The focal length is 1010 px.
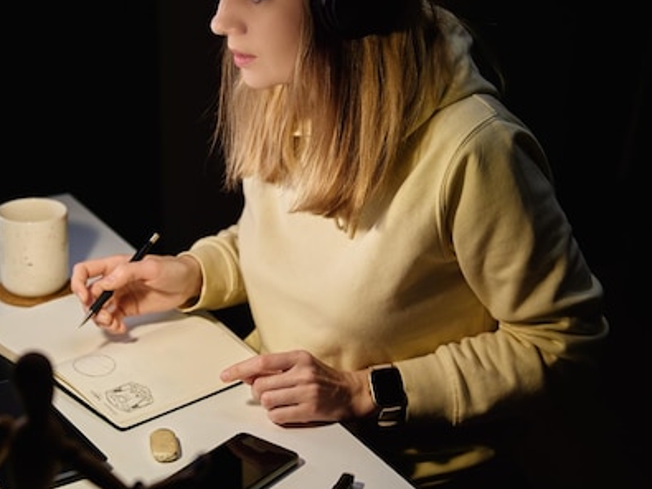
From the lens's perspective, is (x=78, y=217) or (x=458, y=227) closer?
(x=458, y=227)

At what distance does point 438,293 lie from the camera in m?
1.28

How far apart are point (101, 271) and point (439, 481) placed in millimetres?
532

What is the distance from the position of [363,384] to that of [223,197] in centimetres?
123

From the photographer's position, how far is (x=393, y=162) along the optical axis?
1237mm

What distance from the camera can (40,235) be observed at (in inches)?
55.1

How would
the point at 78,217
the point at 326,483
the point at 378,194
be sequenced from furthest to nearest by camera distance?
the point at 78,217 > the point at 378,194 > the point at 326,483

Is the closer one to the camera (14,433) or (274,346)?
(14,433)

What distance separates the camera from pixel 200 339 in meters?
1.33

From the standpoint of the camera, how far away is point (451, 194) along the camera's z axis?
3.94ft

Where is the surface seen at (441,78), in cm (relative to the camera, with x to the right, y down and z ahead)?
(14, -20, 124)

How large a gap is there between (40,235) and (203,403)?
15.3 inches

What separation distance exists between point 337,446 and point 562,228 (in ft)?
1.21

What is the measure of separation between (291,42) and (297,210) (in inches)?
8.5

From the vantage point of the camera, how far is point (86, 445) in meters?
1.09

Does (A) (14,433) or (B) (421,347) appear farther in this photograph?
(B) (421,347)

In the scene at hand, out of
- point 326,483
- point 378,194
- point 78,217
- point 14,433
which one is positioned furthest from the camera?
point 78,217

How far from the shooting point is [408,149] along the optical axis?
1.25 metres

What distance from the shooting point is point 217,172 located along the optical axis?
2328 mm

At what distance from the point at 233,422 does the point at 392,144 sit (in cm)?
37

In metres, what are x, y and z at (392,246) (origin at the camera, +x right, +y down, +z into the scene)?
(0.08, 0.00, 1.24)

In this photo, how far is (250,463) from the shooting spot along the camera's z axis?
3.48 feet

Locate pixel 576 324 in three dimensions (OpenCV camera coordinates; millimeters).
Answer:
(300, 96, 1239)
